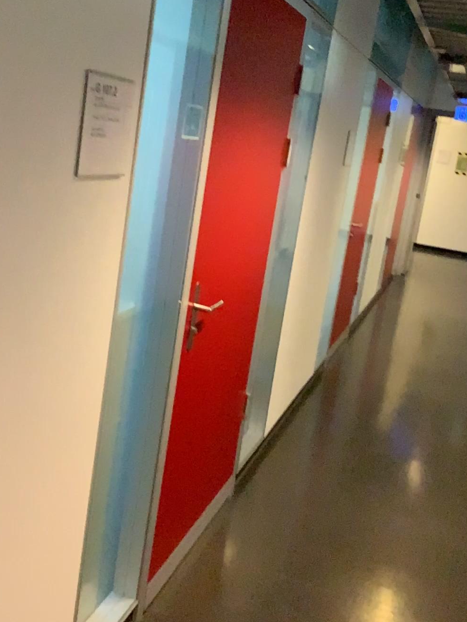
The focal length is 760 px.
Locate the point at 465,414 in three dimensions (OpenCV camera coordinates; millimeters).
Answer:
(1481, 660, 4919)

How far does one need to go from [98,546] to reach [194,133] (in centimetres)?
124

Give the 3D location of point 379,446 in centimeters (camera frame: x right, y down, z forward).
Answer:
(81, 75, 428)

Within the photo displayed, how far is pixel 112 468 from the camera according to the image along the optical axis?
2.35m

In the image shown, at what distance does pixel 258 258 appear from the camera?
3147 mm

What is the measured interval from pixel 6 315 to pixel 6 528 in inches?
18.8

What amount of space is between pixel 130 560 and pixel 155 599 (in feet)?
0.78

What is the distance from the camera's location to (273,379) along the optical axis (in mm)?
4014

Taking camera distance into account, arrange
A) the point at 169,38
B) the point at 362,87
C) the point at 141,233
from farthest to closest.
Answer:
the point at 362,87, the point at 141,233, the point at 169,38

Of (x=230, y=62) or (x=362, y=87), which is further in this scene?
(x=362, y=87)

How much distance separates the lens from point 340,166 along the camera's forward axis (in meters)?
4.53

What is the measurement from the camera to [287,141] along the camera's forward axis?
3374 millimetres

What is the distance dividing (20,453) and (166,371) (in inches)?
34.9

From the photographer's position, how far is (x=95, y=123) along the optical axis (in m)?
1.58

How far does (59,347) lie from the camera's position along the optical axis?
1653mm

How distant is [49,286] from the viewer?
1550mm

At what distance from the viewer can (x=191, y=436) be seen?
2.78 m

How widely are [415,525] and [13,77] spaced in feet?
9.43

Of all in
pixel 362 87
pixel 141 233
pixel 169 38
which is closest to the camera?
pixel 169 38

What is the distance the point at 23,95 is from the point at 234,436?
2349 millimetres

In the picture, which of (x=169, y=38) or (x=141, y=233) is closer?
(x=169, y=38)

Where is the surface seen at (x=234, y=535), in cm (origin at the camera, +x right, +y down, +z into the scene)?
(0, 91, 317)
